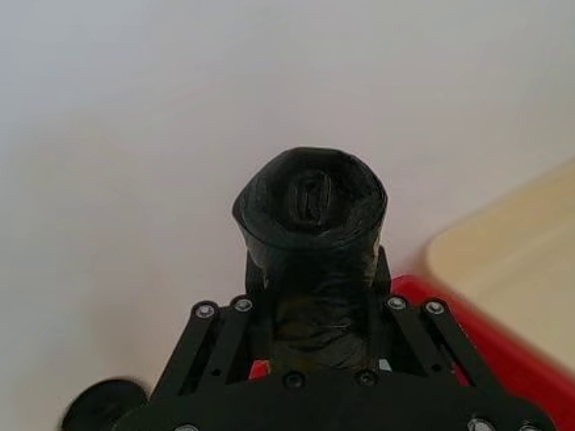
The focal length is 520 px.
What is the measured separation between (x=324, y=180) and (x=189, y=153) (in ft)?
0.70

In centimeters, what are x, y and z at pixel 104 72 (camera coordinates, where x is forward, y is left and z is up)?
(29.8, 10.4, 8.2)

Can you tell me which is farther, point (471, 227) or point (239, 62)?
point (471, 227)

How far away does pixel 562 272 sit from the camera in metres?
0.57

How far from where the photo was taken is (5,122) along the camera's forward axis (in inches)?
10.96

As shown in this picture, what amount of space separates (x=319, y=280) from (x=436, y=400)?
50 mm

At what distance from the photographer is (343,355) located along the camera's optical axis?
16.2 centimetres

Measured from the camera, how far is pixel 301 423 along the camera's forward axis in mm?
104

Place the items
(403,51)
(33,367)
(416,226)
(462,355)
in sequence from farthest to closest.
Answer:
(416,226)
(403,51)
(33,367)
(462,355)

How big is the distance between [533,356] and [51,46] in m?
0.38

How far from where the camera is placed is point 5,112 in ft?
0.91

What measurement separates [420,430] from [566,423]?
12.60 inches

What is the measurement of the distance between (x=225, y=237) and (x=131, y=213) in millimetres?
74

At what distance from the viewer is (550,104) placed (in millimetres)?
540

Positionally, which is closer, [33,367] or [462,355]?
[462,355]

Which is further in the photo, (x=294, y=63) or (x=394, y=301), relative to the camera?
(x=294, y=63)

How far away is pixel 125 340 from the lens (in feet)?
1.19

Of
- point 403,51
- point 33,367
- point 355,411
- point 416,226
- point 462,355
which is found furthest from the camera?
point 416,226

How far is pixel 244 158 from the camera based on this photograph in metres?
0.37

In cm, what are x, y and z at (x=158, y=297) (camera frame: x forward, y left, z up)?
(36.9, 9.1, -5.8)

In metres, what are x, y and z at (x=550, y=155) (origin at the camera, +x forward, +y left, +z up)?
(0.576, -0.301, 0.068)

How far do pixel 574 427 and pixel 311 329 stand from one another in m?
0.29

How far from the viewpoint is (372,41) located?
15.34 inches
